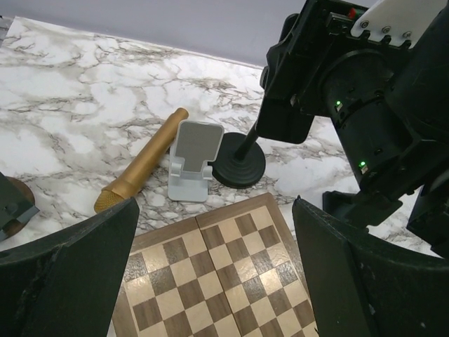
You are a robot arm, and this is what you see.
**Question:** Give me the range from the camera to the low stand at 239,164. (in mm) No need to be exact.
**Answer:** 495 millimeters.

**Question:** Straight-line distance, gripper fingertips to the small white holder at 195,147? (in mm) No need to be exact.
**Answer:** 266 millimeters.

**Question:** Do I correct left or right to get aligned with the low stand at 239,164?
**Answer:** Right.

